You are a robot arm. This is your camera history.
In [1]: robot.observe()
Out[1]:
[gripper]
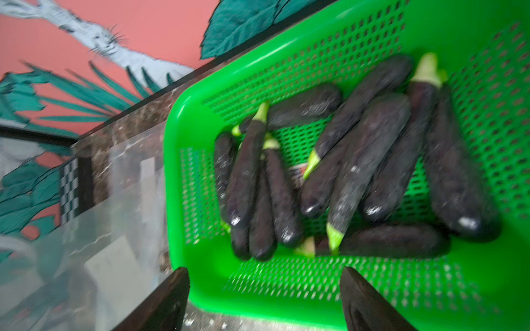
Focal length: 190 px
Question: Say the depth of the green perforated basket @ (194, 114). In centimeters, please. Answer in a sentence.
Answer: The camera is separated from the green perforated basket @ (194, 114) by 27.4 cm.

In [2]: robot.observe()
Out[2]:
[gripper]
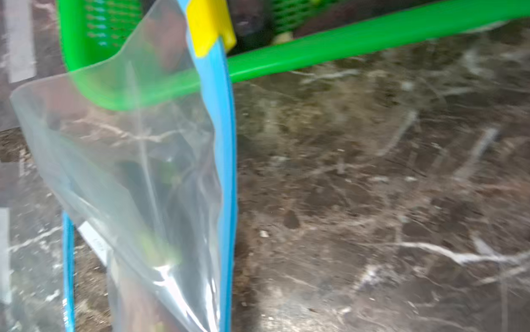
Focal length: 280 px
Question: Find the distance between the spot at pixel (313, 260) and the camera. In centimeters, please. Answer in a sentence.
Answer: The camera sees the spot at pixel (313, 260) at a depth of 27.1 cm.

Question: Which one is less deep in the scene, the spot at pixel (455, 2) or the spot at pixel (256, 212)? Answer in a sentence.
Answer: For the spot at pixel (455, 2) versus the spot at pixel (256, 212), closer to the camera is the spot at pixel (455, 2).

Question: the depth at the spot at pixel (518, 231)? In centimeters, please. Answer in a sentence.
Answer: The z-distance from the camera to the spot at pixel (518, 231) is 24.1 cm.

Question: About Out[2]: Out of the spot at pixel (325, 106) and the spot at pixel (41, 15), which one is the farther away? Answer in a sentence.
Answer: Measured from the camera, the farther of the spot at pixel (325, 106) and the spot at pixel (41, 15) is the spot at pixel (41, 15).

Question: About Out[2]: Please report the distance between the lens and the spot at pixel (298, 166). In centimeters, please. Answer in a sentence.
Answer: From where the picture was taken, the spot at pixel (298, 166) is about 27.8 cm away.

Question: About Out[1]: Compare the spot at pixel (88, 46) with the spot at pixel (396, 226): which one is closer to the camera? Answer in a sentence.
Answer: Comparing the spot at pixel (88, 46) and the spot at pixel (396, 226), the smaller distance from the camera belongs to the spot at pixel (396, 226).

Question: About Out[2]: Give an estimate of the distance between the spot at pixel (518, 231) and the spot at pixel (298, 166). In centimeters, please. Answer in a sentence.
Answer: The Euclidean distance from the spot at pixel (518, 231) to the spot at pixel (298, 166) measures 16.5 cm.

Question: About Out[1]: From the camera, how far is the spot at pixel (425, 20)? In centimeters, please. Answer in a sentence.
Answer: The distance between the lens and the spot at pixel (425, 20) is 17.0 cm.

